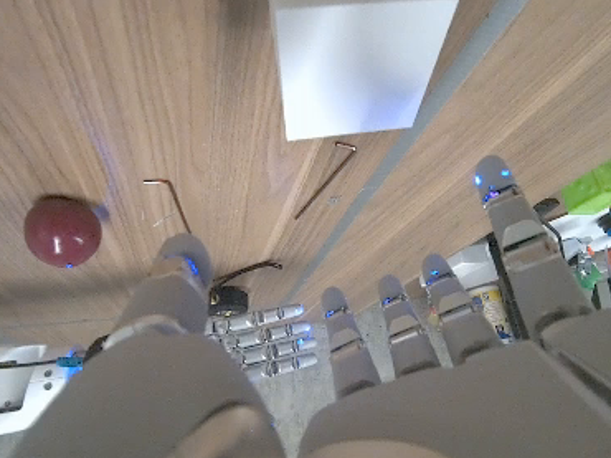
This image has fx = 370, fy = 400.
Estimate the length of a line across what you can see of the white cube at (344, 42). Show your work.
Actual size ≈ 6.8 cm
Edges: (278, 50), (447, 32)
Size in pixels = √((447 - 278)² + (50 - 32)²) = 170 px
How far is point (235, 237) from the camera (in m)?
0.43
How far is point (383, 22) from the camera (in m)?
0.14
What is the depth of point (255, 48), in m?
0.21
